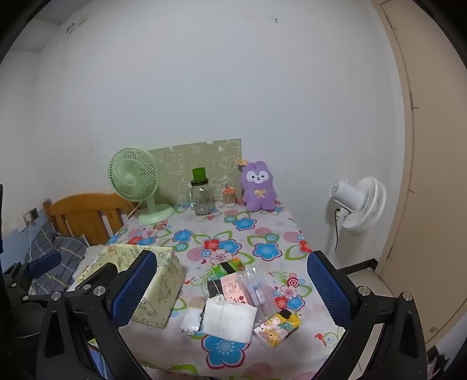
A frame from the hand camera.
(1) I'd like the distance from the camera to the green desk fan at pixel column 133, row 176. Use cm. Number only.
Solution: 57.5
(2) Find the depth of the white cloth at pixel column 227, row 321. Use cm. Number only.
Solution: 25.3
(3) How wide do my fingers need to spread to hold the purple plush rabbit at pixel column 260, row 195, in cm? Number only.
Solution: 12.0
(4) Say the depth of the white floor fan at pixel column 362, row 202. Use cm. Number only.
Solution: 64.5
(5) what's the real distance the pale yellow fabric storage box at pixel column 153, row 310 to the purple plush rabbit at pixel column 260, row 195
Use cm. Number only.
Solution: 55.8
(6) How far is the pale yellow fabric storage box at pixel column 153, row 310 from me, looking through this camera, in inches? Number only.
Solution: 9.6
